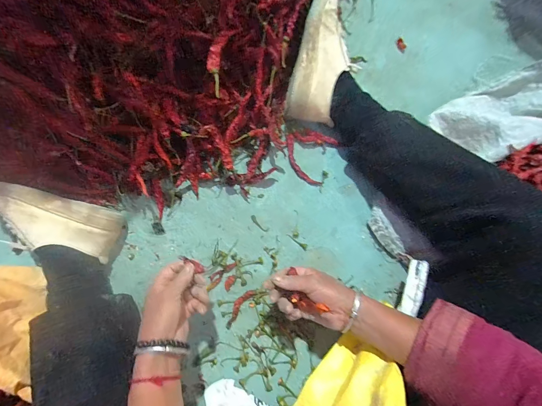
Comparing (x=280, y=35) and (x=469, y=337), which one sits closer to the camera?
(x=469, y=337)

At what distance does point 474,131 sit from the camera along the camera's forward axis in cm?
48.6

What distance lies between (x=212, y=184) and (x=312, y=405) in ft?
1.210

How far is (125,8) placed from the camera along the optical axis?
1.248ft

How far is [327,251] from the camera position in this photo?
0.481 meters

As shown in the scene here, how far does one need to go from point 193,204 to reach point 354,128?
0.320m

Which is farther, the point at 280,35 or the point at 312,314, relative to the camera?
the point at 280,35

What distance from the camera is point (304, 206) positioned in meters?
0.497

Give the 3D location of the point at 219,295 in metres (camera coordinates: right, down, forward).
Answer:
(-0.089, 0.159, 0.475)

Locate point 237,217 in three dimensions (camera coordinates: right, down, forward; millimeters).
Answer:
(-60, 26, 499)

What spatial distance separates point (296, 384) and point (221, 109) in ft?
1.540

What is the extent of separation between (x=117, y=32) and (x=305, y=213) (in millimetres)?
393

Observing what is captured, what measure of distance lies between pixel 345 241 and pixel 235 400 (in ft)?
0.984

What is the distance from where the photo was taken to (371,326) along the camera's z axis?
0.348 metres

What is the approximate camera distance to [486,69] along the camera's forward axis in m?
0.539

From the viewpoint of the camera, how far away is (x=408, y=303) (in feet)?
1.324

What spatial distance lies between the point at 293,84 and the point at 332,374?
0.446m

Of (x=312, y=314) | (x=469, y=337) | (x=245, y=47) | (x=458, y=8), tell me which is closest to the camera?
(x=469, y=337)

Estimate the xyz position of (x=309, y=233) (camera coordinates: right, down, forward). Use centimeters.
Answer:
(6.8, 5.5, 48.8)

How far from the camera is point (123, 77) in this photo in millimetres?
414

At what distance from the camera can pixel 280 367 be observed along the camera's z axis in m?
0.449

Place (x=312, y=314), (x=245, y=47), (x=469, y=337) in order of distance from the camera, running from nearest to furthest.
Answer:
(x=469, y=337) → (x=312, y=314) → (x=245, y=47)

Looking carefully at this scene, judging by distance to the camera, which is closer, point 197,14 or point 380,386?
point 380,386
